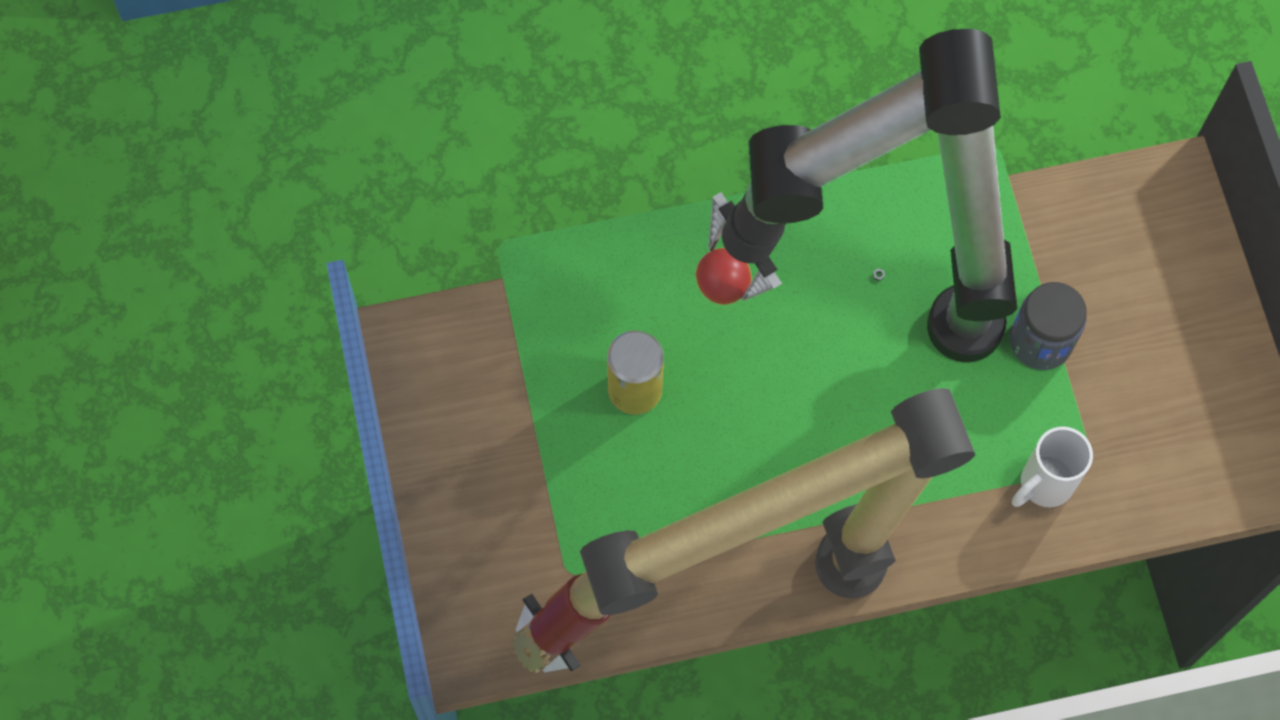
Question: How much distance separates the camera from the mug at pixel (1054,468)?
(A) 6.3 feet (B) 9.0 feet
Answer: (B)

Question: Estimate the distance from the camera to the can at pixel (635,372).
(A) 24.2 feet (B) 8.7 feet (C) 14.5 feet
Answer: (B)

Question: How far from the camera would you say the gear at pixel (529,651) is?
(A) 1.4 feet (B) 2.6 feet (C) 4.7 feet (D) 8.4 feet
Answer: (D)

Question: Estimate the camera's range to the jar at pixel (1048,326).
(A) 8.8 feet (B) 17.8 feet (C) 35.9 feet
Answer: (A)

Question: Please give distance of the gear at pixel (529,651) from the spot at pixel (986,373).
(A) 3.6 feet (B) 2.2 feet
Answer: (B)

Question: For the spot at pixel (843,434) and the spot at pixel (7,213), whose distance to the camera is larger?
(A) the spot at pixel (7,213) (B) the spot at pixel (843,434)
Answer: (A)

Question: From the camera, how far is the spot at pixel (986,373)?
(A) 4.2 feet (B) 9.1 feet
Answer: (B)

